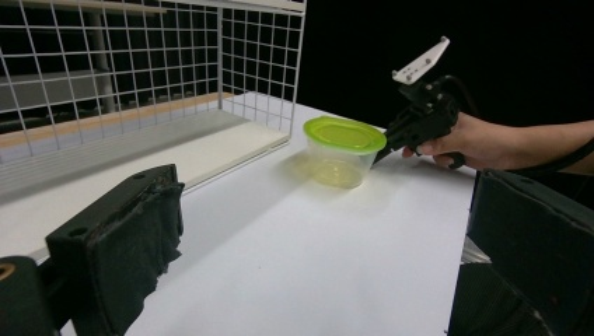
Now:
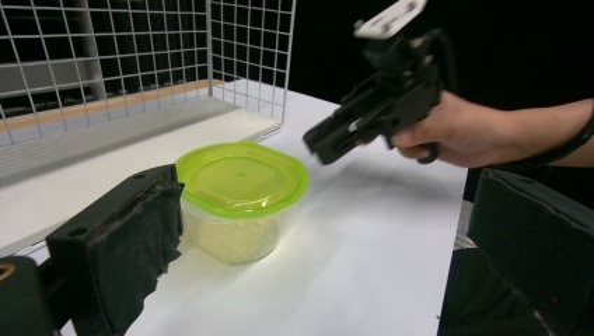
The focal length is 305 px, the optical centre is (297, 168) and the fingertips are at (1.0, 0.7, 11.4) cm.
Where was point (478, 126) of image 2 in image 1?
[487, 139]
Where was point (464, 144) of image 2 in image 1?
[477, 153]
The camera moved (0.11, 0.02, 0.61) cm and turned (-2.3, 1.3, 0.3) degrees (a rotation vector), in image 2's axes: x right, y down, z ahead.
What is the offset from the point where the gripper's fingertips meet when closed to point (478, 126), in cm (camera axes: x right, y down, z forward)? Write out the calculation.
Same point in image 1: (487, 139)
Lens distortion: small
Corrected for the turn = (487, 139) rotated by (2.3, -1.3, -0.3) degrees = (478, 126)
Shift in x = 478 − 478 = 0 px, too small to triangulate
Depth ≈ 29.7 cm
Right of the camera ≈ 17.8 cm
Down from the camera ≈ -4.1 cm
From the fingertips = (right, down, depth) − fingertips = (17.8, -4.1, 29.7) − (1.0, 0.7, 11.4) = (16.8, -4.8, 18.3) cm
Would closing now pinch that exact spot? no
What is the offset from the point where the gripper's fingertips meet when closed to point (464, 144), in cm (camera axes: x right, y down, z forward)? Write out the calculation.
Same point in image 1: (477, 153)
Lens distortion: small
Corrected for the turn = (477, 153) rotated by (2.3, -1.3, -0.3) degrees = (468, 140)
Shift in x = 468 − 464 = 4 px, too small to triangulate
Depth ≈ 30.8 cm
Right of the camera = (x − centre x) × depth / focal length = (464 − 297) × 30.8 / 305 = 16.9 cm
Down from the camera = (y − centre y) × depth / focal length = (144 − 168) × 30.8 / 305 = -2.4 cm
From the fingertips = (right, down, depth) − fingertips = (16.9, -2.4, 30.8) − (1.0, 0.7, 11.4) = (15.9, -3.1, 19.4) cm
Would closing now pinch that exact spot? no
